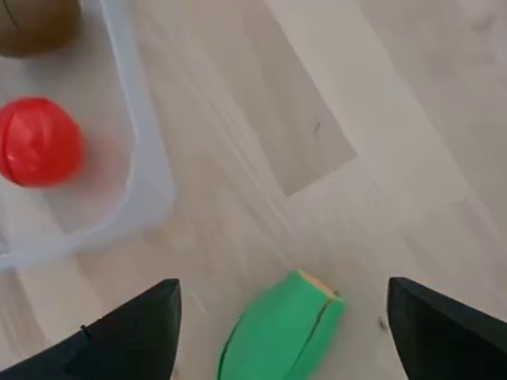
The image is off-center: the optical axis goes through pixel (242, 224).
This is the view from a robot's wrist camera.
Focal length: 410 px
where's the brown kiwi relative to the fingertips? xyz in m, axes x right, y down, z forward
(-0.143, -0.138, 0.133)
